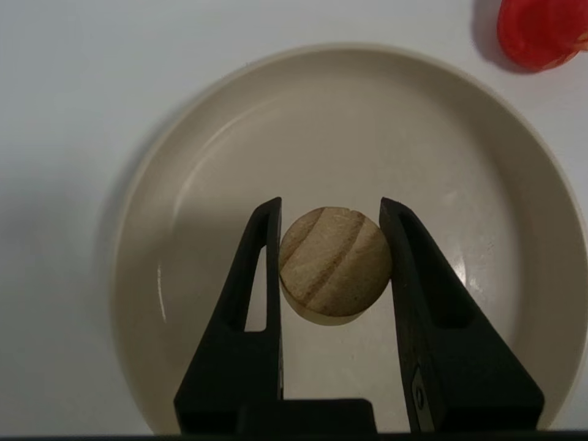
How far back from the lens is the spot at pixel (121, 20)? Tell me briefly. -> It's about 8.6 in away.
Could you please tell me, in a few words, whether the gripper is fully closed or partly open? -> Partly open
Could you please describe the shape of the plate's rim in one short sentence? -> The plate's rim is round.
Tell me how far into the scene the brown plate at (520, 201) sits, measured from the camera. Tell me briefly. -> The camera is 7.6 in from the brown plate at (520, 201).
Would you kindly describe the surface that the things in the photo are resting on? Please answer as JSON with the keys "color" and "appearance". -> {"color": "white or light grey", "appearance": "smooth and plain"}
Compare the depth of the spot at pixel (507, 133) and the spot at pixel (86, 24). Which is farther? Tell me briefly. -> It would be the spot at pixel (86, 24).
